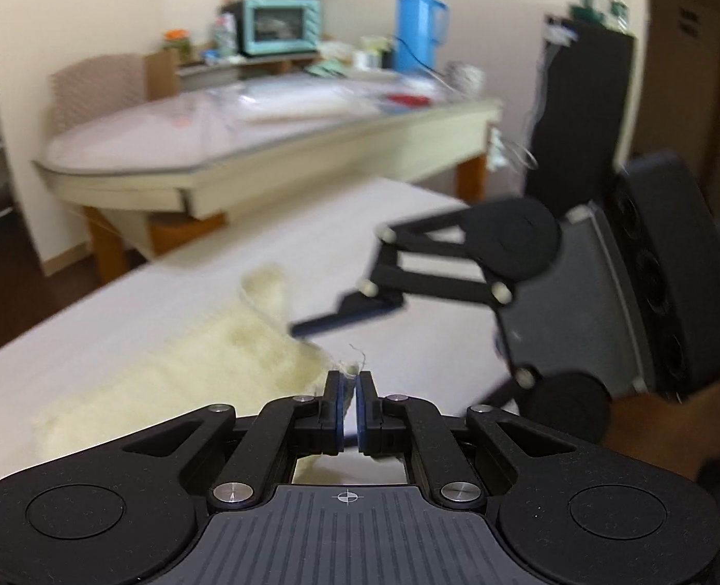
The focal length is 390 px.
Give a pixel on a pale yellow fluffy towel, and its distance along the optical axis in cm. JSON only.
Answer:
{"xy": [222, 354], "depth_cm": 27.2}

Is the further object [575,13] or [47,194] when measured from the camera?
[47,194]

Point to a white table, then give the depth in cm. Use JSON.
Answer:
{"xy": [87, 328], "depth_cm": 29.6}

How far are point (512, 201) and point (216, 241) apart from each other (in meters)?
0.359

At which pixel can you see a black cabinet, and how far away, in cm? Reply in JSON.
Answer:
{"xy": [579, 116], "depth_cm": 90.7}

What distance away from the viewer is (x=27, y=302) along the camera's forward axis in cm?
126.2

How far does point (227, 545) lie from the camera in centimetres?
4.2

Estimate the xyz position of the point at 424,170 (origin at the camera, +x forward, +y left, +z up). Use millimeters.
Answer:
(797, -141, 261)

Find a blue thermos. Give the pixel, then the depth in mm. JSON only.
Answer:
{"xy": [418, 26], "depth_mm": 955}

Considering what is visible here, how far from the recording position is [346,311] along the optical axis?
176 mm

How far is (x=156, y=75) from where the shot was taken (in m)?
1.270

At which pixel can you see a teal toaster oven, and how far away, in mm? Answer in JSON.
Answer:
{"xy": [281, 26], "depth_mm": 1531}

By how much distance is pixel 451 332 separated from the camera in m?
0.307

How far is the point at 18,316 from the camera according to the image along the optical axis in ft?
3.889

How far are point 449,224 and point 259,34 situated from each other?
71.90 inches

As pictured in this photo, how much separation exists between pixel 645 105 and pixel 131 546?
4.215 ft

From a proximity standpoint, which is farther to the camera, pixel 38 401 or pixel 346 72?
pixel 346 72

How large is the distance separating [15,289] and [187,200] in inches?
68.88

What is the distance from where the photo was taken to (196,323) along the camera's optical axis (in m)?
0.312

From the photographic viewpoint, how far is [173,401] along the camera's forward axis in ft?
0.796

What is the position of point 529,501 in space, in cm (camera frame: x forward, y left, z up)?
(5.1, -2.8, -3.4)

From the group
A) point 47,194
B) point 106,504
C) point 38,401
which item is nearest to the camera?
point 106,504
